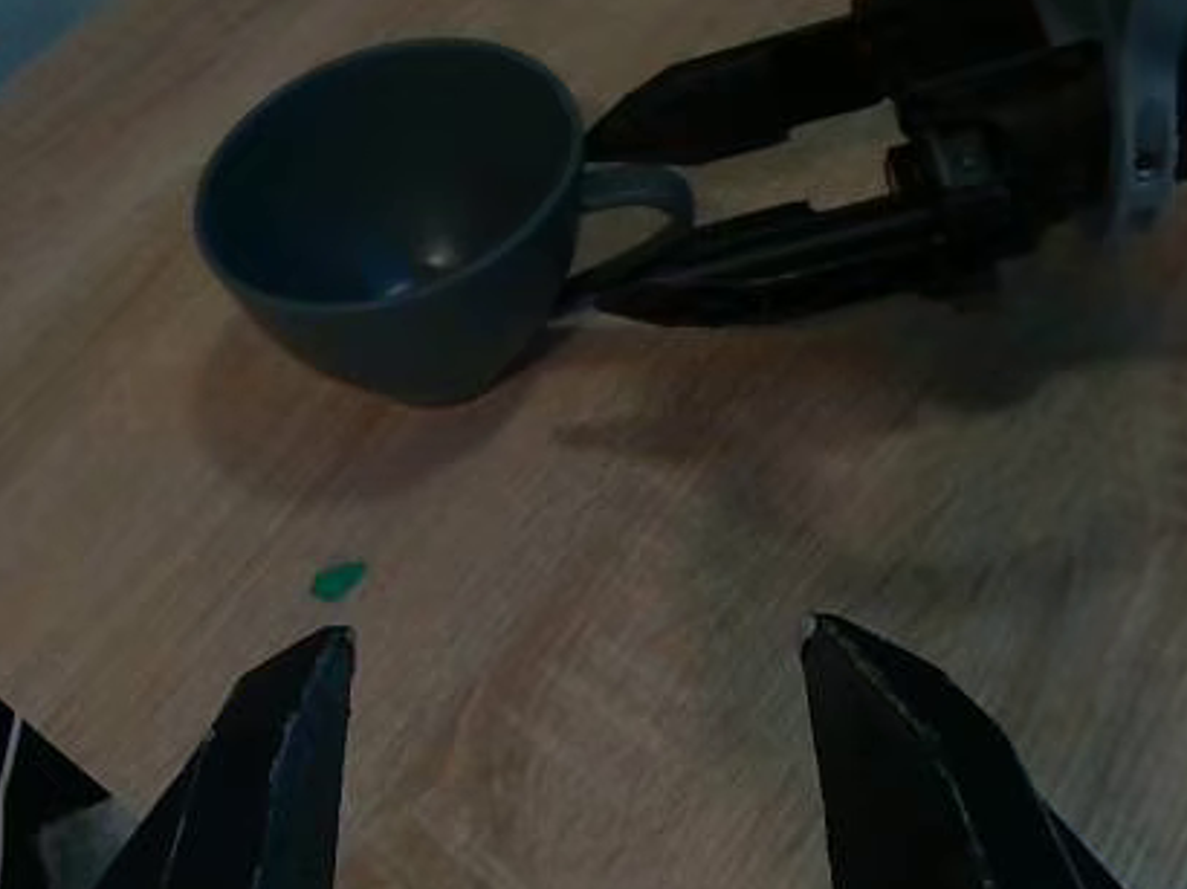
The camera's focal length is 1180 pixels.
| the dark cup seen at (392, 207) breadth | 4 inches. |
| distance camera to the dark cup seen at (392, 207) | 13 inches. |
